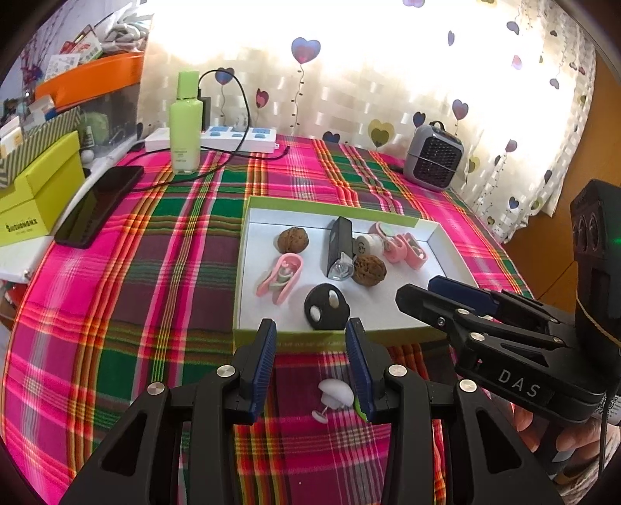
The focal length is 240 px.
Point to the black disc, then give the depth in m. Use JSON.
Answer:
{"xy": [327, 307], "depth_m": 0.175}

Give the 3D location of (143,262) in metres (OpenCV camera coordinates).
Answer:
(-0.160, -0.002, 0.189)

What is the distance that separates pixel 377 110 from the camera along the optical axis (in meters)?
0.490

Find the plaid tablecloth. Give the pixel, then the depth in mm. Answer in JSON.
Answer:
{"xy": [128, 280], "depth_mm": 172}

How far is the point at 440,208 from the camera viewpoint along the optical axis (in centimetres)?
40.5

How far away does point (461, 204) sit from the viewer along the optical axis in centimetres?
46.1

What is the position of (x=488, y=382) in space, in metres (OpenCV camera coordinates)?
(0.071, 0.047, 0.067)

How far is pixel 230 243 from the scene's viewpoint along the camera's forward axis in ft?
0.747

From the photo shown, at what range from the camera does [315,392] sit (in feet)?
0.500

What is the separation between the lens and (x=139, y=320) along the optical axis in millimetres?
153

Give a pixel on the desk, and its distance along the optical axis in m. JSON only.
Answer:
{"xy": [117, 295], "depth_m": 0.159}

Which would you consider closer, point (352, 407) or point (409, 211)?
point (352, 407)

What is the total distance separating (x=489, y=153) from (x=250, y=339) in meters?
0.824

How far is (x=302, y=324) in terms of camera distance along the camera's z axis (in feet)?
0.614

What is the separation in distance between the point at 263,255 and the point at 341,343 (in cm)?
11.3

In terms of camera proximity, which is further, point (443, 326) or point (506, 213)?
point (506, 213)

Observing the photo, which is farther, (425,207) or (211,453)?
(425,207)

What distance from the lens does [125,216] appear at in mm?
216

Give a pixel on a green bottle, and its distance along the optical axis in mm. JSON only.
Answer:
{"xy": [186, 123], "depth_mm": 248}

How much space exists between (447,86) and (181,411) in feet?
2.573

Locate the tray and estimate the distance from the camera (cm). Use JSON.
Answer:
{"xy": [337, 210], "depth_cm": 25.3}

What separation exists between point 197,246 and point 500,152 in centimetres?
85.7

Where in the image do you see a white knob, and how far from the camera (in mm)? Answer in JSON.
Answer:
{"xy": [335, 392], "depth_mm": 135}
